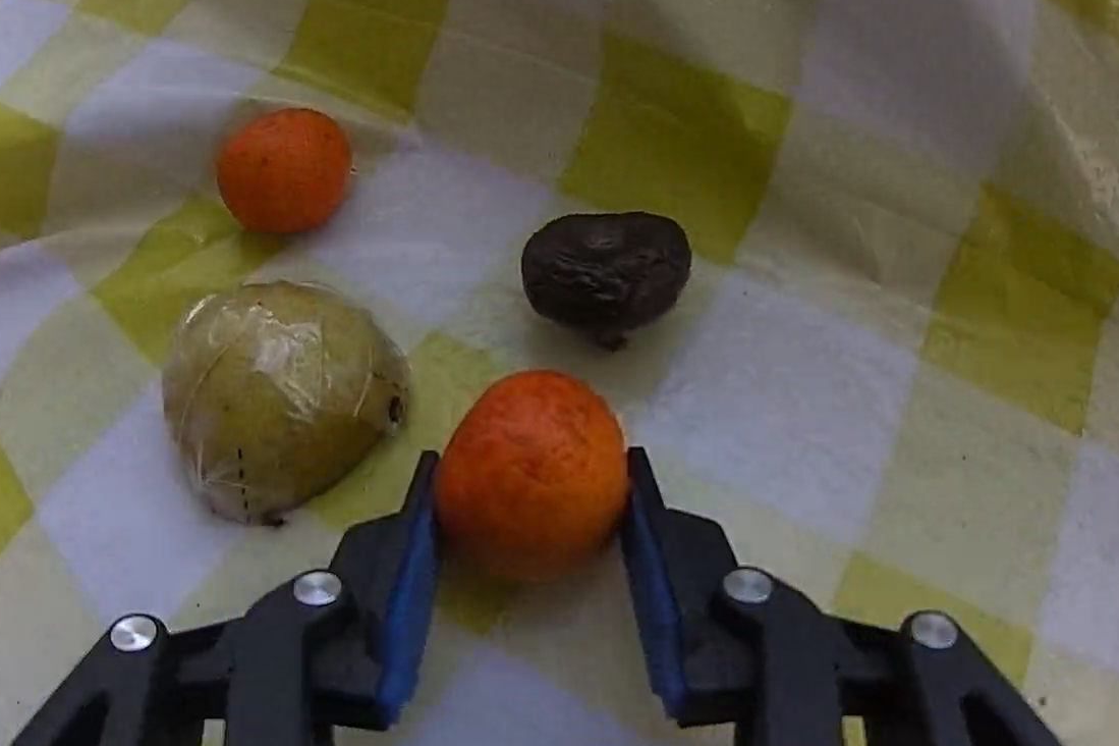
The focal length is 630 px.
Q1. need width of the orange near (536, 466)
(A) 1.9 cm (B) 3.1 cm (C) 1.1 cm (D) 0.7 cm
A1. (B) 3.1 cm

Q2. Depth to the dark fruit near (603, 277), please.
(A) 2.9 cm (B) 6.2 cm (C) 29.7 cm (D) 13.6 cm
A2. (D) 13.6 cm

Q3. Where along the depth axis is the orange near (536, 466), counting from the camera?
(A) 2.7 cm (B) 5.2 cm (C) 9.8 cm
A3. (C) 9.8 cm

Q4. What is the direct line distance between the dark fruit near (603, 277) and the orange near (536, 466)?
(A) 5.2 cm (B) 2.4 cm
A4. (A) 5.2 cm

